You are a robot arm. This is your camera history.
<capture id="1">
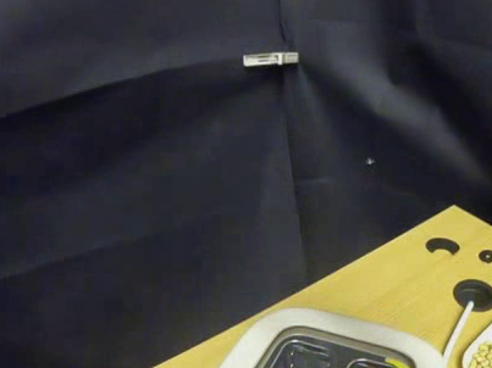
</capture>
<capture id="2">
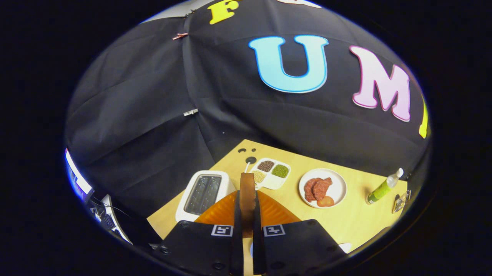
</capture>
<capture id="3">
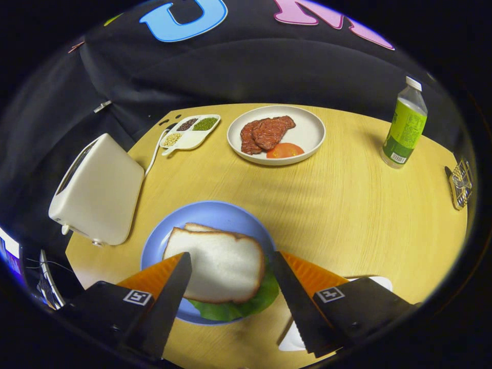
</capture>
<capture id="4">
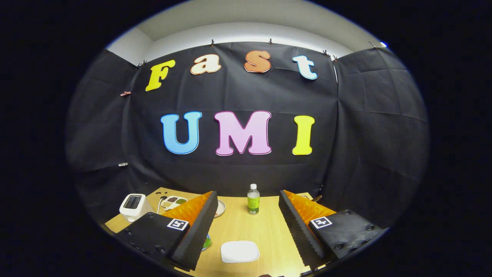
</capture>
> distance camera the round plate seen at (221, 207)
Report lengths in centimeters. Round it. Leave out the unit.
62
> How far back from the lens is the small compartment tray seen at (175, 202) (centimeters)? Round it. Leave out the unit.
61
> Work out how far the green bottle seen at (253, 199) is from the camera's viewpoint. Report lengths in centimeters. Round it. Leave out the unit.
53
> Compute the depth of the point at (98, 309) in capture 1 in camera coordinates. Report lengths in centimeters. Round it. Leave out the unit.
72
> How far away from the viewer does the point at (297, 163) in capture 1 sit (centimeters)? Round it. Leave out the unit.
84
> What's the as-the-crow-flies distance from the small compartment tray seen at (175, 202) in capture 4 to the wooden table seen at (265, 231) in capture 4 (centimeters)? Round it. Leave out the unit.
56
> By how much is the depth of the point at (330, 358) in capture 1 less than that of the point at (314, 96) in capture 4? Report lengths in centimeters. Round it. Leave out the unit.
59
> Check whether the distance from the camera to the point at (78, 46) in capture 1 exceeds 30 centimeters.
Yes
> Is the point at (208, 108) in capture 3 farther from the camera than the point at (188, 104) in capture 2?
No
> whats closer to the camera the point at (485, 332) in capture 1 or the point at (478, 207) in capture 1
point at (485, 332) in capture 1
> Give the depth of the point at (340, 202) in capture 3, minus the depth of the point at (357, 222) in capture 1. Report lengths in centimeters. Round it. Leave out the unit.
-60
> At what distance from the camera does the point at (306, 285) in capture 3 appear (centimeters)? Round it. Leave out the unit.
8
